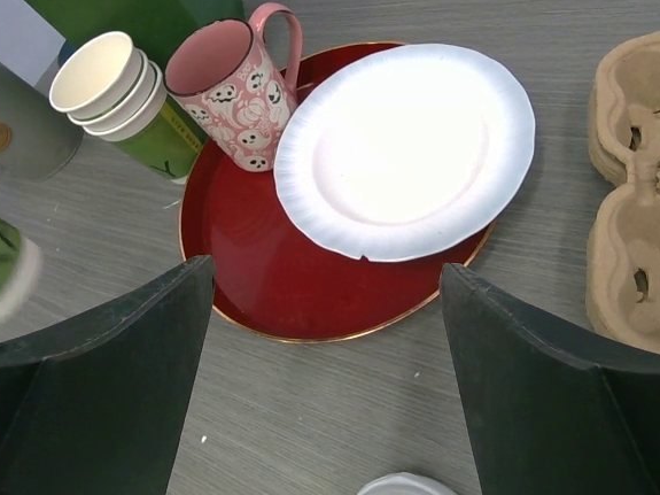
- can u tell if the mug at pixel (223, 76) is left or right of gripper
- Left
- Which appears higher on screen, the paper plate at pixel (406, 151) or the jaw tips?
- The paper plate at pixel (406, 151)
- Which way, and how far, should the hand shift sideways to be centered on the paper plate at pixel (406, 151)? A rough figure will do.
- Right: 6 cm
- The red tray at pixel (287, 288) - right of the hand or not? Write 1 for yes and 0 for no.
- 0
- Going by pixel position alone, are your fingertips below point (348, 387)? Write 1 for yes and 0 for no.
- 0
